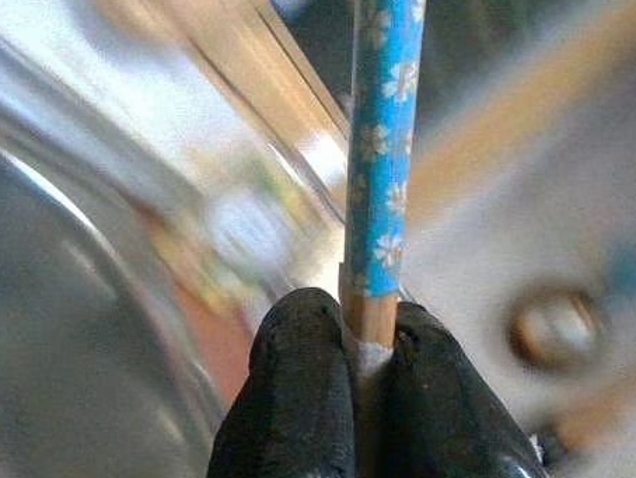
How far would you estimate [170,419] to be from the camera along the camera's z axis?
0.982ft

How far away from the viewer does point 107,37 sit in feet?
1.282

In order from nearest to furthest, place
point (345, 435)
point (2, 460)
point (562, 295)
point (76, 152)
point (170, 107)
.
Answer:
point (345, 435) → point (2, 460) → point (76, 152) → point (170, 107) → point (562, 295)

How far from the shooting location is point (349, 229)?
7.3 cm

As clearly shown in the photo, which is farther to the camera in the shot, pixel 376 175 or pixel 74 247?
pixel 74 247

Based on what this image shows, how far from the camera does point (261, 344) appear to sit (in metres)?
0.076

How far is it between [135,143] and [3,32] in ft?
0.415

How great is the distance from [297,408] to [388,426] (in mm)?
17

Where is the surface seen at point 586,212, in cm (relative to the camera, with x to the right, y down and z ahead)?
(41.5, -4.0, 88.4)

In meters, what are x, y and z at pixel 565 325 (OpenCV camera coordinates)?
(0.371, 0.132, 0.846)

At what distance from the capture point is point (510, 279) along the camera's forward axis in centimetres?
88.8

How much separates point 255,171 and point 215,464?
0.345m

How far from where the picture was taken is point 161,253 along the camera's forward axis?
0.402 meters

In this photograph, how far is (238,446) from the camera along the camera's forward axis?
2.38 inches

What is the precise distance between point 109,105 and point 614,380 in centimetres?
77.0

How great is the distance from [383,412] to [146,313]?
11.05 inches

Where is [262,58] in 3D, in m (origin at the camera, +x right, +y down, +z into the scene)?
(-0.047, -0.152, 0.484)

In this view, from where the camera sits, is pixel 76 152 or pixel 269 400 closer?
pixel 269 400

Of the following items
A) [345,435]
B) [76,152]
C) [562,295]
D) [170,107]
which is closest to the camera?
[345,435]

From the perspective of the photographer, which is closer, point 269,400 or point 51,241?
point 269,400

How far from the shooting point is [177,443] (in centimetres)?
29.2

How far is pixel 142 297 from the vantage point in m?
0.339

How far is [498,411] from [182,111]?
1.455ft
